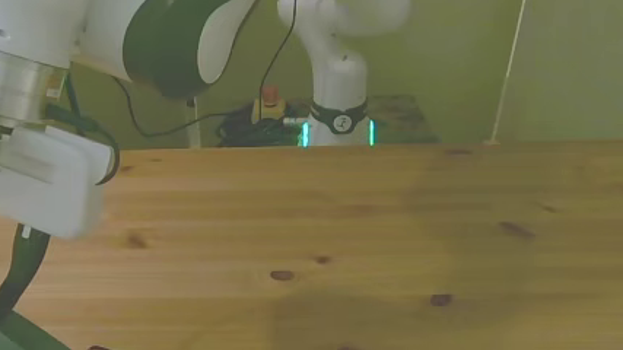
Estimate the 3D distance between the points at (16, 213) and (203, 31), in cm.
20.4
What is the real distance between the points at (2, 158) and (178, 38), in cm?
16.5
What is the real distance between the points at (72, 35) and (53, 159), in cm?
9.9
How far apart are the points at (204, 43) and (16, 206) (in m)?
0.194
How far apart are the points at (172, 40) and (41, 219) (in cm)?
17.2
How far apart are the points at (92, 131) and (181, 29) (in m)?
0.105
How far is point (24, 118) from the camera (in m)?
0.425
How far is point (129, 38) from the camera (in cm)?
45.2
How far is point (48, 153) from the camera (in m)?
0.429
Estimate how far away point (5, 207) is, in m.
0.441
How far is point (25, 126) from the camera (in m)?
0.431
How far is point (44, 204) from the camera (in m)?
0.434
